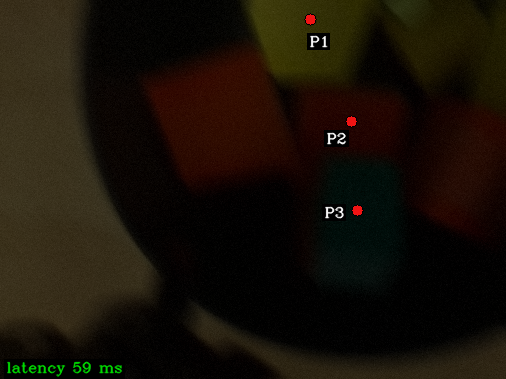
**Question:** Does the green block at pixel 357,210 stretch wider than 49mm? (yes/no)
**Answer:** No

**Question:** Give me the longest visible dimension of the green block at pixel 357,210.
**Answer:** Approximately 42mm

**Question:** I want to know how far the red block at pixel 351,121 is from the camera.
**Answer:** Approximately 197mm

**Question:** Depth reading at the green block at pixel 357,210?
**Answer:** Approximately 178mm

